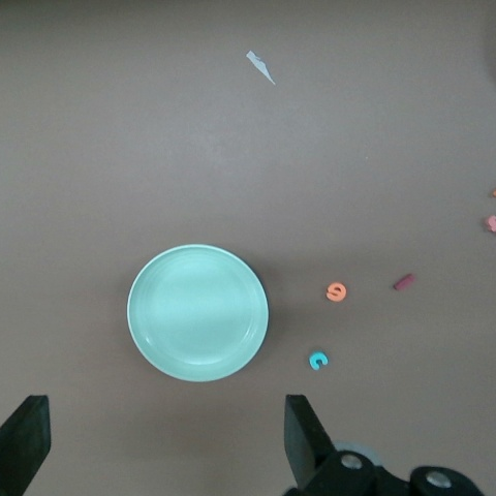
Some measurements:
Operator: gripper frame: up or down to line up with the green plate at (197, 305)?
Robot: down
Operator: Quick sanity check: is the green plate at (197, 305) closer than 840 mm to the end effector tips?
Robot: yes
